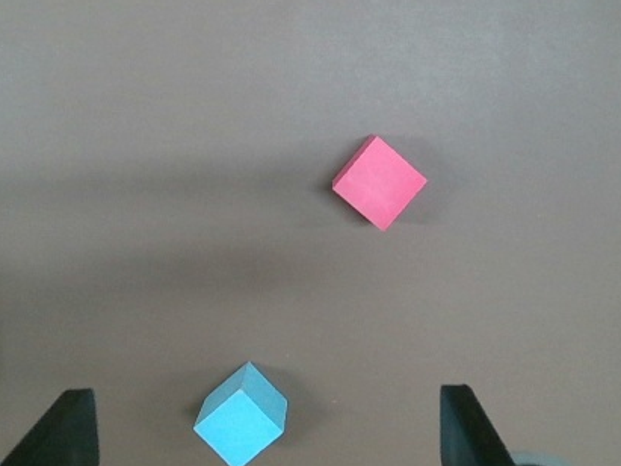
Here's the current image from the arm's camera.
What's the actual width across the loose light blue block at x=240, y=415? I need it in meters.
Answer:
0.081
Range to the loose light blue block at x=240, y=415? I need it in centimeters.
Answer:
53.6
